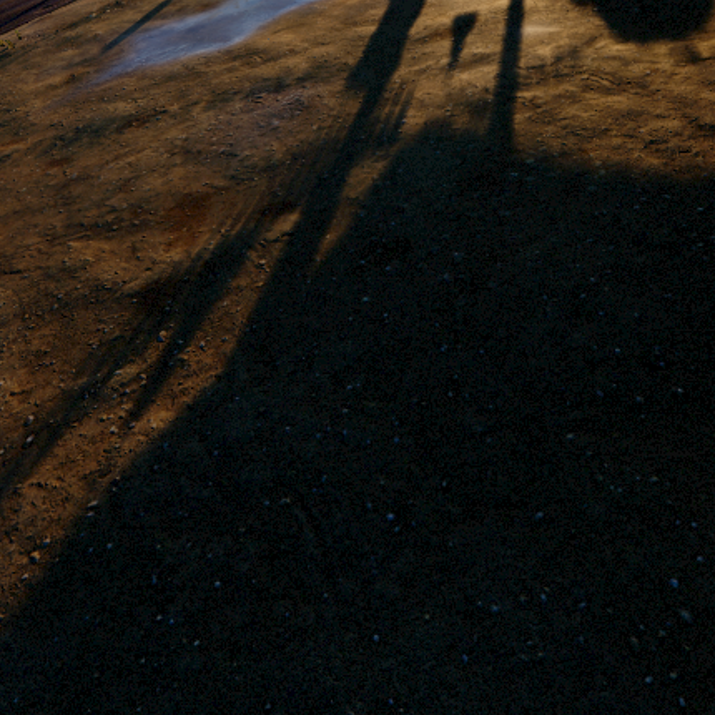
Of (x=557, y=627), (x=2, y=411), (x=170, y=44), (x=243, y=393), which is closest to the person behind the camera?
(x=557, y=627)

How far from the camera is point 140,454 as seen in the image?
5.14 meters

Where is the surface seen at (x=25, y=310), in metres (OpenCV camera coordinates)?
(-4.05, -0.64, 7.07)

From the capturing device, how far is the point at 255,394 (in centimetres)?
519

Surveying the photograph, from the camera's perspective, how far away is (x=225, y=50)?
11539mm

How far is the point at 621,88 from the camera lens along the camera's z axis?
6.82 m

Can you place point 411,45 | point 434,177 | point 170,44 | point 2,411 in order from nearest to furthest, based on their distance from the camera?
point 2,411, point 434,177, point 411,45, point 170,44

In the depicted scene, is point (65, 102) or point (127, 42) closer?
point (65, 102)

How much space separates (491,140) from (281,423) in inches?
184

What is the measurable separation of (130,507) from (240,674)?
1.73m

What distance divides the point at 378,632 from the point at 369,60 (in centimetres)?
926

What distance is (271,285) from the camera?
6.18 meters

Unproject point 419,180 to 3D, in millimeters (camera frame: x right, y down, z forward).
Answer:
(828, -2307, 6621)

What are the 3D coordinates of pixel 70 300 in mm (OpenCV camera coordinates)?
(-3485, -759, 6971)

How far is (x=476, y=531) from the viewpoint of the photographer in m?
3.88

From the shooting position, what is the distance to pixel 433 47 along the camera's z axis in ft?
29.9

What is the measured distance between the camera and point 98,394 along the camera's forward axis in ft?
19.0

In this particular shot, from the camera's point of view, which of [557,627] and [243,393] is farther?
[243,393]

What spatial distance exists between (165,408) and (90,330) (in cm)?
183

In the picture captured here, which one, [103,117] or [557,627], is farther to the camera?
[103,117]

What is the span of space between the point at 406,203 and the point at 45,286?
4757 mm

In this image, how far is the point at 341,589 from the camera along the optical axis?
3.94 m

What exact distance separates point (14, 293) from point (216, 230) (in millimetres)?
2681
